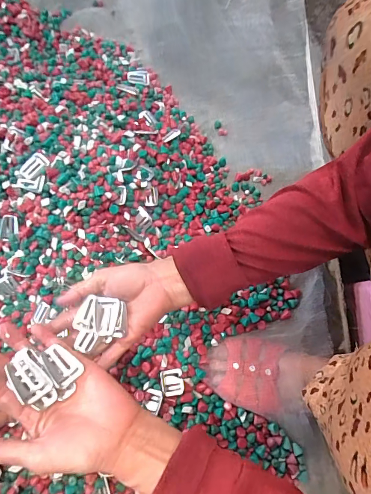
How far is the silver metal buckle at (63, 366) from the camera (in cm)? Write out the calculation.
Edge pixels: (51, 345), (75, 383)
True span ≈ 4.0 cm
Apparent span = √((75 − 51)² + (383 − 345)²) = 45 px
Focal length ≈ 340 px
Distance from the camera = focal length × true span ÷ apparent span = 340 × 4.0 ÷ 45 = 30.2 cm
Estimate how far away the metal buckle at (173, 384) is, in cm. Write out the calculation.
Edge pixels: (170, 369), (174, 396)
True span ≈ 3.9 cm
Apparent span = √((174 − 170)² + (396 − 369)²) = 27 px
Distance from the camera = focal length × true span ÷ apparent span = 340 × 3.9 ÷ 27 = 49.1 cm
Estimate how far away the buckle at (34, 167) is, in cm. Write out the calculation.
Edge pixels: (44, 156), (22, 178)
True span ≈ 4.4 cm
Apparent span = √((44 − 22)² + (178 − 156)²) = 31 px
Distance from the camera = focal length × true span ÷ apparent span = 340 × 4.4 ÷ 31 = 48.3 cm
